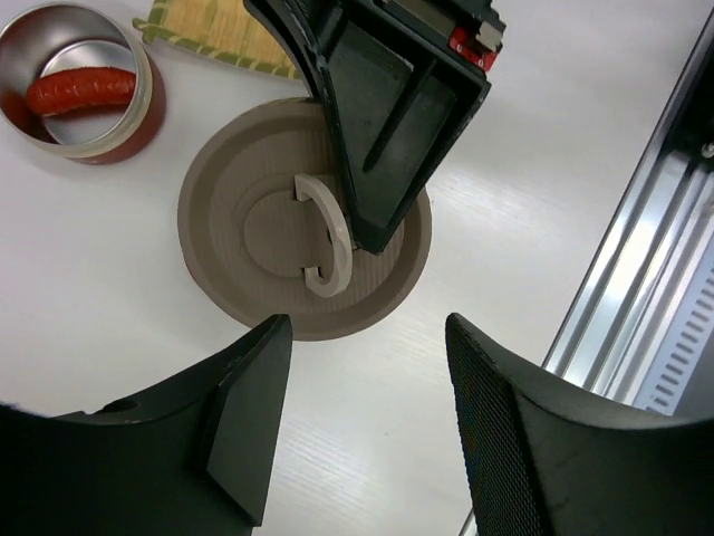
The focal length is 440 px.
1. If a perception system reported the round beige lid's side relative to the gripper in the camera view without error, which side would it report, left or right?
left
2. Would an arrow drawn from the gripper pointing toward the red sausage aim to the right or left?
left
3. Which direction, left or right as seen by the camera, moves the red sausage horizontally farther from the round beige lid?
left
